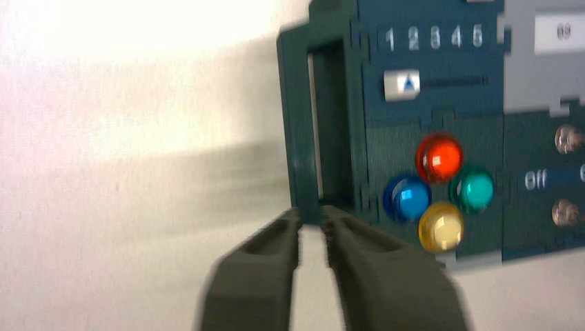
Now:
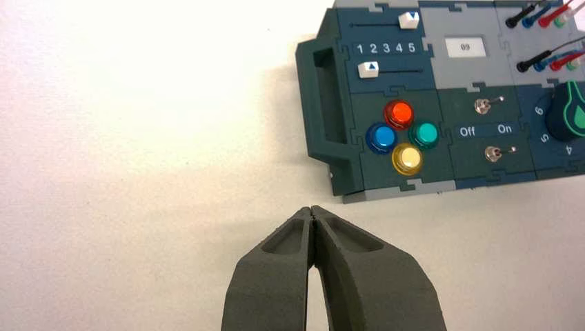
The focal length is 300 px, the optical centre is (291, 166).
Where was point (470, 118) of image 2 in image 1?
[545, 159]
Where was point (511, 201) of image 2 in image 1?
hidden
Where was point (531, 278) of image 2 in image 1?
[552, 318]
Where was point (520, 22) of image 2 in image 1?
out of view
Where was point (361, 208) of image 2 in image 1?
hidden
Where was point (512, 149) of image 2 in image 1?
out of view
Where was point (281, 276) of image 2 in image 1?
on the gripper
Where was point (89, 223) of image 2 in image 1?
out of view
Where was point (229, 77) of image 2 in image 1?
[175, 58]
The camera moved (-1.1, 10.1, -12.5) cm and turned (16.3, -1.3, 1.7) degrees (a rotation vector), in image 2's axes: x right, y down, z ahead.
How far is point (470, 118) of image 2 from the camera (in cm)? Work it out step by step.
Match in image 1: (545, 159)
Lens distortion: small
Without the rotation = (545, 159) rotated by (-16.3, 1.3, -1.7) degrees = (566, 239)
Disparity in y = 239 − 118 = 121 px
Pixels from centre = 239 − 166 = 73 px
Depth = (focal length × move down − pixels from centre × move ahead) ÷ disparity = (300 × 10.1 − 73 × (-12.5)) ÷ 121 = (3030 − (-912.5)) ÷ 121 = 3942.5 ÷ 121 = 32.6 cm
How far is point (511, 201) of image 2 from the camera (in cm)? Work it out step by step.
Match in image 1: hidden, so can't triangulate
Depth ≈ 41.2 cm
